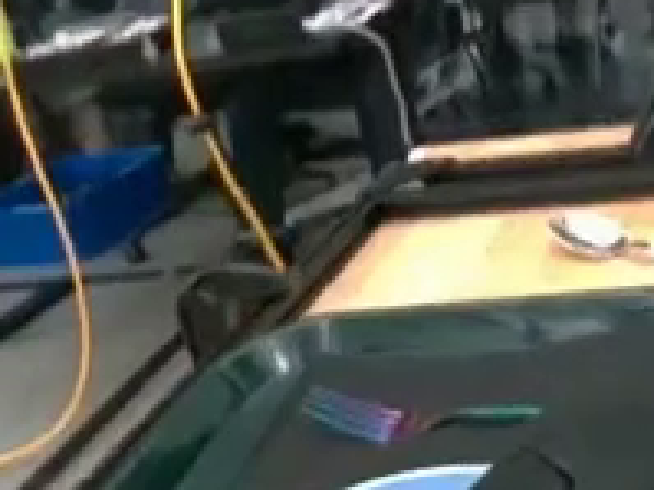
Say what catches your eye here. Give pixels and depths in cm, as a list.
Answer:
- spoon (645,245): 64.4 cm

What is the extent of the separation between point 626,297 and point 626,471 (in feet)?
1.67

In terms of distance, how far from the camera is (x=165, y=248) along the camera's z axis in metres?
3.51

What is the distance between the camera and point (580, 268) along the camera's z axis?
2.139ft

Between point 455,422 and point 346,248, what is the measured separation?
0.893 feet

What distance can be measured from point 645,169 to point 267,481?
0.39 metres

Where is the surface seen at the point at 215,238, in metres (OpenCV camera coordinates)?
(-0.326, -0.024, 3.497)

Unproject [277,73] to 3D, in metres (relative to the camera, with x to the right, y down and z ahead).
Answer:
(-0.096, -0.371, 2.373)

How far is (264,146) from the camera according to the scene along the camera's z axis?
264.7 centimetres

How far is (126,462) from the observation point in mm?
544

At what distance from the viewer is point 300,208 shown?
319.5 cm

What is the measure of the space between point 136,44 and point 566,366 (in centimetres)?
185.4

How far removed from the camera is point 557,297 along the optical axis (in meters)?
0.57

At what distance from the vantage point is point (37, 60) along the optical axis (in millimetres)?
2341

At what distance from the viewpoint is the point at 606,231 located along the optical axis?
26.55 inches
